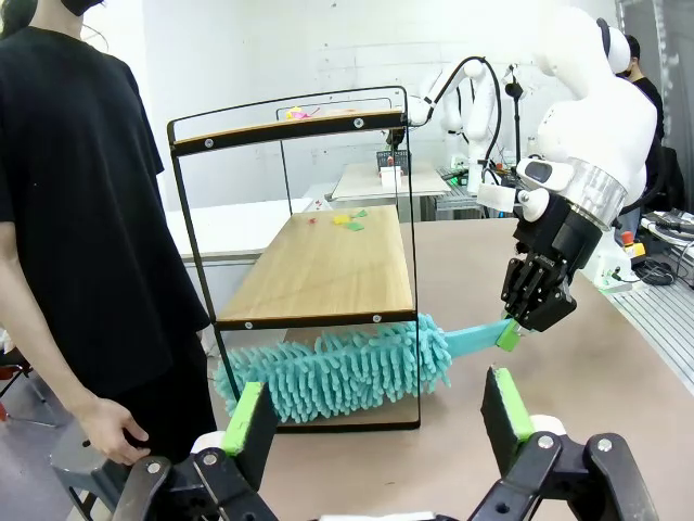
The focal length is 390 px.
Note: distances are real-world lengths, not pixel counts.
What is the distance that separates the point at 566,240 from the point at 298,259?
32.8 cm

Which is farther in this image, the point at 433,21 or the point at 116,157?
the point at 433,21

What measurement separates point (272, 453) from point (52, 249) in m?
0.388

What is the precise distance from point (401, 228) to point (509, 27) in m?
3.160

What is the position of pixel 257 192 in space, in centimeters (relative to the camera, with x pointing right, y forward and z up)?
(-78.8, 332.6, 64.7)

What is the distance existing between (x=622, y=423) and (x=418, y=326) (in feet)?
0.950

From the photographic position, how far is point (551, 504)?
294mm

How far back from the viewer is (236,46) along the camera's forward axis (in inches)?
111.66

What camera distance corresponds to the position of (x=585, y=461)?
0.080m

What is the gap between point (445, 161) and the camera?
3.253 metres

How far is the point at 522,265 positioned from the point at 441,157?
3.019 metres

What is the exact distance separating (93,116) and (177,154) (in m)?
0.294

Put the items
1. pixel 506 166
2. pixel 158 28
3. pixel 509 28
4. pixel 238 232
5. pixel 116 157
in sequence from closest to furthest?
pixel 116 157 → pixel 238 232 → pixel 158 28 → pixel 506 166 → pixel 509 28

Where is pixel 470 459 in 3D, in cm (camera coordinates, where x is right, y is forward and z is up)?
(13.0, 37.0, -20.5)

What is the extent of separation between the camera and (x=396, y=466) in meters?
0.377

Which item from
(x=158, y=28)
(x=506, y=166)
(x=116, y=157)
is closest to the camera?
(x=116, y=157)

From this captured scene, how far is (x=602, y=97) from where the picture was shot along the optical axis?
1.170ft

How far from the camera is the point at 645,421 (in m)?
0.354

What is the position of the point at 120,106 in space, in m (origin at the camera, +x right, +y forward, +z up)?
(-0.374, 0.534, 0.263)

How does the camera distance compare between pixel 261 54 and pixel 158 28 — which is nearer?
pixel 158 28

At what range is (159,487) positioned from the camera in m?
0.082

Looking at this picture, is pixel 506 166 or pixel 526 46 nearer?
pixel 506 166

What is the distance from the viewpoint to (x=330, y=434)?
431mm
